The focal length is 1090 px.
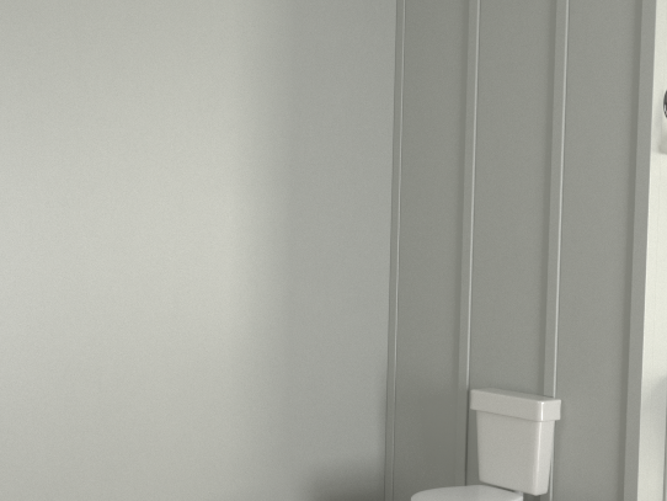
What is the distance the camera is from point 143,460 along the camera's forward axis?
3770 mm

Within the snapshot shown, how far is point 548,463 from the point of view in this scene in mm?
3922

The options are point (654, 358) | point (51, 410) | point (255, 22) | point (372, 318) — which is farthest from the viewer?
point (372, 318)

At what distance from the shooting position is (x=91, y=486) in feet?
11.9

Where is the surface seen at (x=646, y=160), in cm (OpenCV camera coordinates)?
(102, -29, 370)

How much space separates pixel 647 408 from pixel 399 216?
1.30 metres

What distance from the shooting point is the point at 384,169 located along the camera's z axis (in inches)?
178

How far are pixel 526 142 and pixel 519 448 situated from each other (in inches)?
43.7

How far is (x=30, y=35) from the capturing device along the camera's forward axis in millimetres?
3440

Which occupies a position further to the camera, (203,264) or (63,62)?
(203,264)

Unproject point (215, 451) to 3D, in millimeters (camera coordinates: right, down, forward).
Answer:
(-435, 743, 3982)

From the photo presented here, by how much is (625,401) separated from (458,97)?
1331 millimetres

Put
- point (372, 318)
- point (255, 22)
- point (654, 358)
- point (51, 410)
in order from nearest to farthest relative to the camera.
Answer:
point (51, 410), point (654, 358), point (255, 22), point (372, 318)

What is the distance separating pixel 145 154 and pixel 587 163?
5.02ft

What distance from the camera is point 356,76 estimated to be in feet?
14.5

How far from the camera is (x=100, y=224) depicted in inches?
143

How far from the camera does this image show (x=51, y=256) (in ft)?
11.5

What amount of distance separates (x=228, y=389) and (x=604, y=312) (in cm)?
136

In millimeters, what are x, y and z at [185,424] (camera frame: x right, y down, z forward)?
(-537, 628, 3888)

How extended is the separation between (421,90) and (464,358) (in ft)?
3.58

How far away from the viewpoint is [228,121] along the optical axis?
3.98 metres

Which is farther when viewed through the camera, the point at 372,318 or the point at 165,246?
the point at 372,318

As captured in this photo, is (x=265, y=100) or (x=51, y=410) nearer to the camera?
(x=51, y=410)
